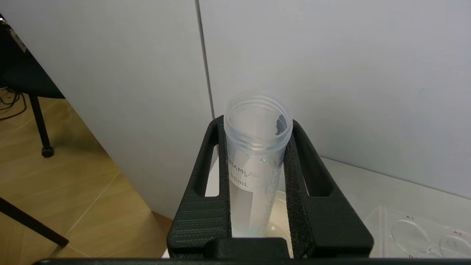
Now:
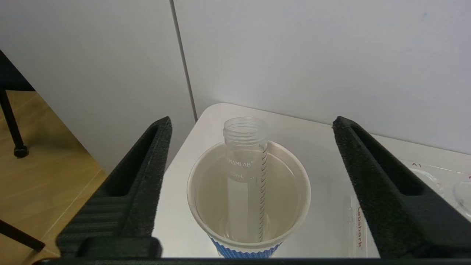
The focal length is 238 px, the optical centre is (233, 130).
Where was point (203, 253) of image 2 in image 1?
out of view
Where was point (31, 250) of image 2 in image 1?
[56, 245]
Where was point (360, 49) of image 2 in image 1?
[367, 107]
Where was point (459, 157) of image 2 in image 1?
[457, 201]
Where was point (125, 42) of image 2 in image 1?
[159, 79]
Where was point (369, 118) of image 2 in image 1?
[375, 161]
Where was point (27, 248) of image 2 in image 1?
[53, 244]
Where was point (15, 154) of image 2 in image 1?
[43, 153]
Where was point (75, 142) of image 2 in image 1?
[97, 144]
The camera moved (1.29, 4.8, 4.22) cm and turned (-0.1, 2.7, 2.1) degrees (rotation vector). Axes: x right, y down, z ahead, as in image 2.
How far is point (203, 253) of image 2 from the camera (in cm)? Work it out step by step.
Match in image 1: out of view, so can't triangulate
Depth by eye ≈ 22.3 cm
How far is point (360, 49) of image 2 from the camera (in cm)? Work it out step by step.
Match in image 1: (367, 107)
Lens distortion: small
Corrected for the turn = (367, 107) rotated by (0.1, -2.7, -2.1) degrees = (352, 103)
Shift in y = 103 - 49 = 54 px
Pixels from centre = 103 - 130 = -27 px
Depth = (focal length × move down - pixels from centre × move ahead) / shift = (238 × 4.8 - (-27) × 4.22) / 54 = (1142.4 - (-113.94)) / 54 = 1256.34 / 54 = 23.3 cm
